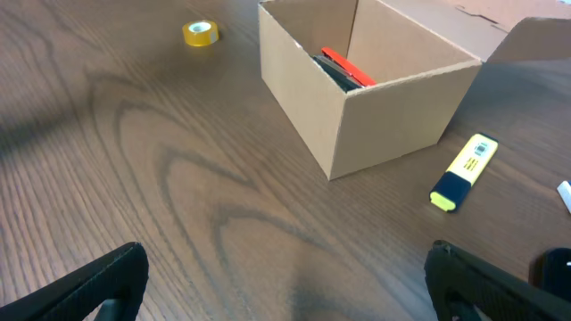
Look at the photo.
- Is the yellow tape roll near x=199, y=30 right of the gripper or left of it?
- It's left for the yellow tape roll near x=199, y=30.
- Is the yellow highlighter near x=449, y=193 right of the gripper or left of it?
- It's right for the yellow highlighter near x=449, y=193.
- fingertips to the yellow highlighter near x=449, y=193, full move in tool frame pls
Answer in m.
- You'd move 0.145 meters to the right, 0.061 meters down and 0.147 meters forward.
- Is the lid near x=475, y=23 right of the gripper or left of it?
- It's right for the lid near x=475, y=23.
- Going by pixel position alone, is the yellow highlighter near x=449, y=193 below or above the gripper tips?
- The yellow highlighter near x=449, y=193 appears above the gripper tips in the picture.
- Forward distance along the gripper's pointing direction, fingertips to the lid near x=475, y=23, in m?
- Around 0.310 meters to go.
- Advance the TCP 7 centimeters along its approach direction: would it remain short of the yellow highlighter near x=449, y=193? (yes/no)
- yes
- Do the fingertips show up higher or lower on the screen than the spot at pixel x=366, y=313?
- In the photo, the fingertips appear higher than the spot at pixel x=366, y=313.
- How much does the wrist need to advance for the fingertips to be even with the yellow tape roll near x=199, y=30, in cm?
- About 42.2 centimeters, forward only.
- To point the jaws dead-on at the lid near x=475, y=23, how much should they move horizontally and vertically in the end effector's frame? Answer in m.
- To center the lid near x=475, y=23 on the tool axis, the gripper moves 0.229 meters to the right and 0.077 meters up.
